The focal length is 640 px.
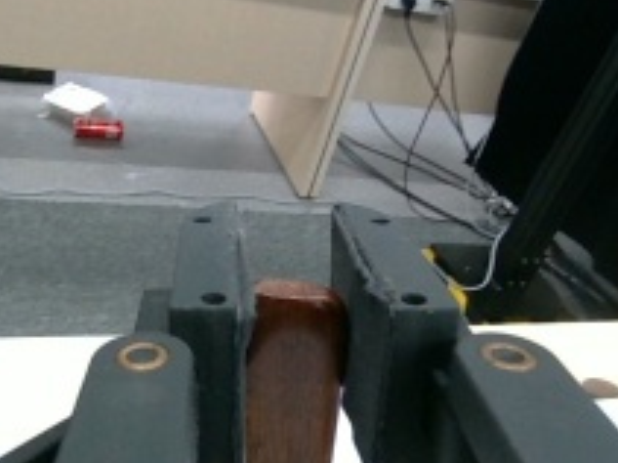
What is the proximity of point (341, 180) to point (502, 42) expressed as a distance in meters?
0.637

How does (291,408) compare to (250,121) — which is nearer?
(291,408)

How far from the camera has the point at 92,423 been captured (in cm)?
5.9

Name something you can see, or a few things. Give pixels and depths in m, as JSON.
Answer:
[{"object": "spoon handle", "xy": [294, 417], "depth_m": 0.099}]

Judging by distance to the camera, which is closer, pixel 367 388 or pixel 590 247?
pixel 367 388

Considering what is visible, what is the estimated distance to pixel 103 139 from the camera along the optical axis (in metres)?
1.904

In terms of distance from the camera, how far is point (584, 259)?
5.699 feet

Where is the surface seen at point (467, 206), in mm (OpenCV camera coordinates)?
(521, -86, 2205)

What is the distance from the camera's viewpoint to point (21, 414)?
13.95 inches

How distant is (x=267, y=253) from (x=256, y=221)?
0.461 ft

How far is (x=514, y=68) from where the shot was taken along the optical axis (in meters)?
1.717

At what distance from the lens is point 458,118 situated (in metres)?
1.855

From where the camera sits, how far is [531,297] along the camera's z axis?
70.98 inches

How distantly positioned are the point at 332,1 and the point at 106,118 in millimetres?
810

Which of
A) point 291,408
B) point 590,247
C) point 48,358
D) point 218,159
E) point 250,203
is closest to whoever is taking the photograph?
point 291,408

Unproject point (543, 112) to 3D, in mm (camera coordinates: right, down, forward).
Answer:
(582, -300, 1665)

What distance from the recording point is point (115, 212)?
1.616 metres

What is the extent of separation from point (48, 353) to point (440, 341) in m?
0.371
